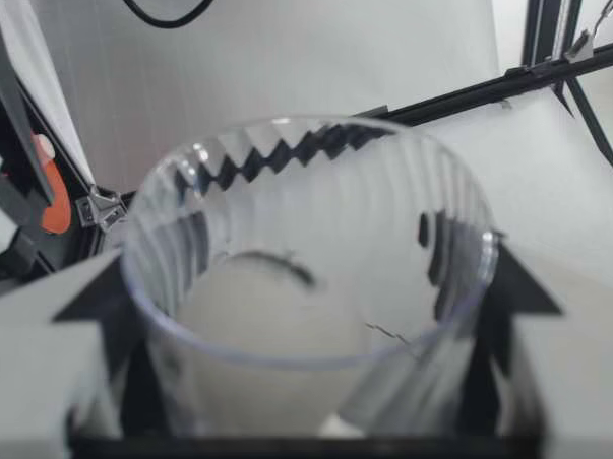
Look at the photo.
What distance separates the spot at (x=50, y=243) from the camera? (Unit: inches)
28.7in
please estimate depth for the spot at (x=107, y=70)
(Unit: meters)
0.862m
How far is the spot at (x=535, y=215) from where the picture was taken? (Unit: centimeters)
74.1cm
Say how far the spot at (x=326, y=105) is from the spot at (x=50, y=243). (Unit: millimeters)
378mm
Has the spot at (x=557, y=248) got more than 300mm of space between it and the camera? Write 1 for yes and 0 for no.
1
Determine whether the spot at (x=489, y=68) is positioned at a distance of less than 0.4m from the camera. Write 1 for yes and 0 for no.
0
